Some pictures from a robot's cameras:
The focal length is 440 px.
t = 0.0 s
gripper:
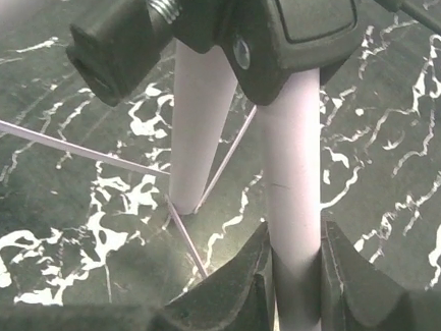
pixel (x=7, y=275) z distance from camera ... 29.6 cm
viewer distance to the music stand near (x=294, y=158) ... 10.3 cm
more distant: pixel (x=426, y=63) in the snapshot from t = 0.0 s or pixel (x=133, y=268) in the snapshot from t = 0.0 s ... pixel (x=426, y=63) in the snapshot from t = 0.0 s
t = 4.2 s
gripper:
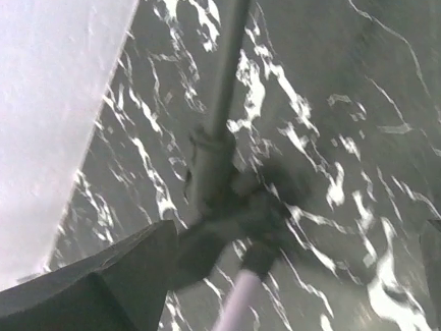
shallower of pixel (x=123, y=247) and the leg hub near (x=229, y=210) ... pixel (x=123, y=247)
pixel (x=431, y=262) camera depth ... 12.8 cm
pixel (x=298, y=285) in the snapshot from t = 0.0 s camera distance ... 12.1 cm
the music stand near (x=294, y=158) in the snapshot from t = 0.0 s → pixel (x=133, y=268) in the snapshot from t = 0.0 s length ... 22.5 cm
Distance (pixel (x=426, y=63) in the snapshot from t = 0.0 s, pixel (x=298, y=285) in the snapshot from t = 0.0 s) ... 34.2 cm
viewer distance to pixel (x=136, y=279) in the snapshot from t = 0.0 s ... 30.3 cm
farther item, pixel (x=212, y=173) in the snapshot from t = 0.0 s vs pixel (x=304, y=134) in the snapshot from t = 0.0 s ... pixel (x=212, y=173) in the snapshot from t = 0.0 s
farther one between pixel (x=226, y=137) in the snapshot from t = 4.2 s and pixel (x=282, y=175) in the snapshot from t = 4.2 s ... pixel (x=282, y=175) in the snapshot from t = 4.2 s
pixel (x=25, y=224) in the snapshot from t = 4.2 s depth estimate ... 56.1 cm
